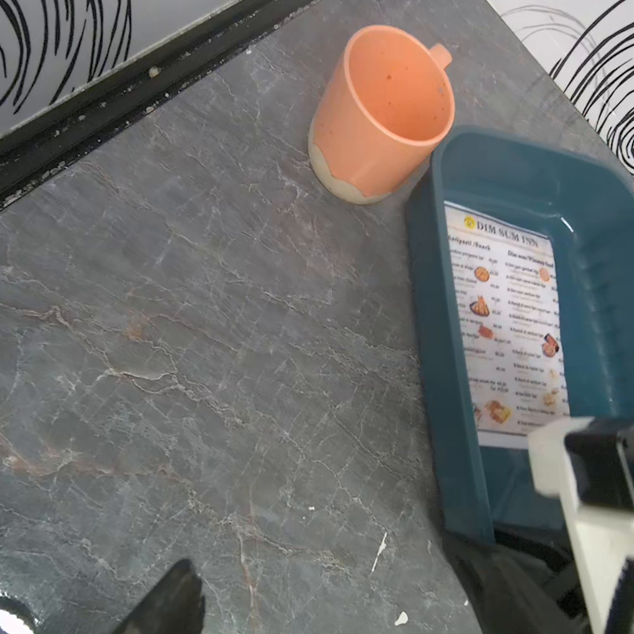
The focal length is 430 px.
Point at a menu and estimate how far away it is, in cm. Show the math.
Pixel: (504, 269)
Edges: (497, 219), (525, 434)
Apparent span = sqrt((525 - 497)^2 + (434 - 219)^2) = 217 px
Physical span ≈ 19.3 cm
Distance = focal length * physical span / apparent span = 430 * 19.3 / 217 = 38.2 cm
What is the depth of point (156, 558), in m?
0.253
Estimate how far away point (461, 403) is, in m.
0.287
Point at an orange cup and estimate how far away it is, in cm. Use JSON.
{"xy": [355, 137], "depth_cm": 29.4}
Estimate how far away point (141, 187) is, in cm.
30.2
